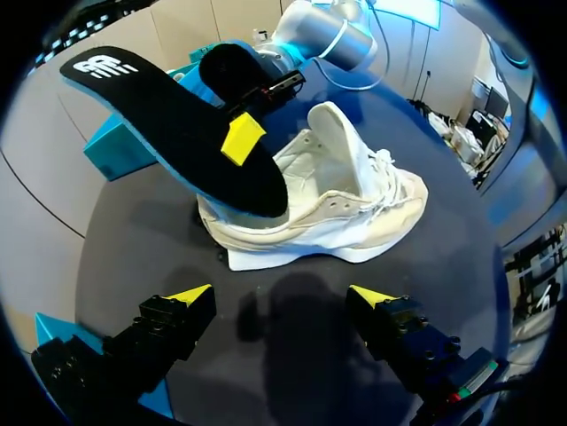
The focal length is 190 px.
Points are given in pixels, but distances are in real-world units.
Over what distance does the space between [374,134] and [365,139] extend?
35 mm

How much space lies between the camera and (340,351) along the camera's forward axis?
0.167 metres

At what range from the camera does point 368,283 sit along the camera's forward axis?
0.202 meters

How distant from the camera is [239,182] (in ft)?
0.454

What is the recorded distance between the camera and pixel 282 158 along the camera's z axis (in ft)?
0.611

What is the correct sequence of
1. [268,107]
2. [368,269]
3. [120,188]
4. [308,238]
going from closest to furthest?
[308,238]
[268,107]
[368,269]
[120,188]

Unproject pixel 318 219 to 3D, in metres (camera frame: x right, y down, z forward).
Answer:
(0.029, 0.002, 0.146)

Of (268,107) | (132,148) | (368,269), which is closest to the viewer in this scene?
(268,107)

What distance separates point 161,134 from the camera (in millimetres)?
85

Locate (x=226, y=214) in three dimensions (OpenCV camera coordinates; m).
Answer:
(-0.047, -0.003, 0.155)

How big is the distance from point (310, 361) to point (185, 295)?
6.55 inches

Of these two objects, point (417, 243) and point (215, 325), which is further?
point (417, 243)

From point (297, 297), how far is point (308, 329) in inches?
1.62

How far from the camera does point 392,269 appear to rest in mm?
205

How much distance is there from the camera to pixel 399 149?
30.9cm

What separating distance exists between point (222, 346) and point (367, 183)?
9.19 inches

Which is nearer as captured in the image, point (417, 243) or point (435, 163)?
point (417, 243)

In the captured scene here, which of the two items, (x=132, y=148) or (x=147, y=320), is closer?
(x=147, y=320)

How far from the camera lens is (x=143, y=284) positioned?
222mm

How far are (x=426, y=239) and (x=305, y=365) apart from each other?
239mm

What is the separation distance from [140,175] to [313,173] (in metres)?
0.405

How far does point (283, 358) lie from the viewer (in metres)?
0.169

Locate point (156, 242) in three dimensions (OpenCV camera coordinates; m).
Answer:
(-0.205, 0.041, 0.256)
